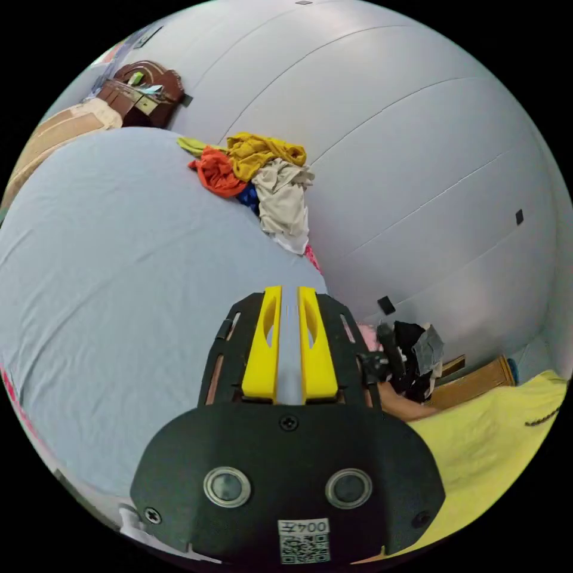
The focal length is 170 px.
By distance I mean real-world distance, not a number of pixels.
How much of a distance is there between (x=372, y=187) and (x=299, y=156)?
0.472 metres

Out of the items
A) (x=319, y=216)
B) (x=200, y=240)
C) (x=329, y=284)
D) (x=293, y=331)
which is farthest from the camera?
(x=329, y=284)

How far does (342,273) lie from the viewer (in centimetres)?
114.6

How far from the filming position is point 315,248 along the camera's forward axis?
109.0cm

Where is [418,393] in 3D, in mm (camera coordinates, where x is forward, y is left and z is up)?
(877, -938, -742)

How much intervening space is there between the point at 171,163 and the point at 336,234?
0.928m

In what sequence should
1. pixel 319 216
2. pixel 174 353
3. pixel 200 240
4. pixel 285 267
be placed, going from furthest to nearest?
pixel 319 216, pixel 285 267, pixel 200 240, pixel 174 353

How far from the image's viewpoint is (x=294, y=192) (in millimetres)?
563

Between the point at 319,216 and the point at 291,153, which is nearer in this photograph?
the point at 291,153

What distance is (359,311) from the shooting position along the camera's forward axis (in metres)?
1.310

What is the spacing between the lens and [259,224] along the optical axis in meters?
0.641

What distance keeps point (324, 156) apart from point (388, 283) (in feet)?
3.015

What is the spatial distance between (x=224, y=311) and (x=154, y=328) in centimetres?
15.5

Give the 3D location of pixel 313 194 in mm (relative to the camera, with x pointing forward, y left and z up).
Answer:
(876, -134, 560)

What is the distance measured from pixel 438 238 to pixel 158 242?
1.340 meters

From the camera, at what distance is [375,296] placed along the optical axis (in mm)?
1177

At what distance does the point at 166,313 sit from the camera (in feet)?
0.873

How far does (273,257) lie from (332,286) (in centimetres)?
74.2

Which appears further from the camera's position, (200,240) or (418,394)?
(418,394)

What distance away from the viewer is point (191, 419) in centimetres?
4.3

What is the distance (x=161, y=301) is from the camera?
267mm

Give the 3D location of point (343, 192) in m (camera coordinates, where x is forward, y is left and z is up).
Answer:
(0.826, -0.298, 0.554)

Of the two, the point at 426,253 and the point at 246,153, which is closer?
the point at 246,153
